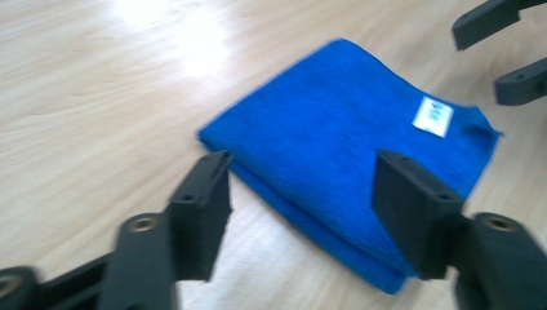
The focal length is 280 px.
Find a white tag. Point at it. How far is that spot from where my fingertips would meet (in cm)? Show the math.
Where the fingertips would meet: pixel (297, 173), depth: about 11.4 cm
White tag: pixel (434, 115), depth: about 20.1 cm
Forward = object depth - fingertip depth = 20.1 - 11.4 = 8.7 cm
Right of the fingertips: about 10.6 cm
Down from the fingertips: about -3.6 cm
Total distance = sqrt(forward^2 + right^2 + down^2) = sqrt(8.7^2 + 10.6^2 + (-3.6)^2) = 14.2 cm
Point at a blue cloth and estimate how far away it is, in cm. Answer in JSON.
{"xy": [302, 133], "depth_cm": 18.0}
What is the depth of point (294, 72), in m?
0.210
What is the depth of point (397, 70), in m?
0.254
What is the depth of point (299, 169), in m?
0.167
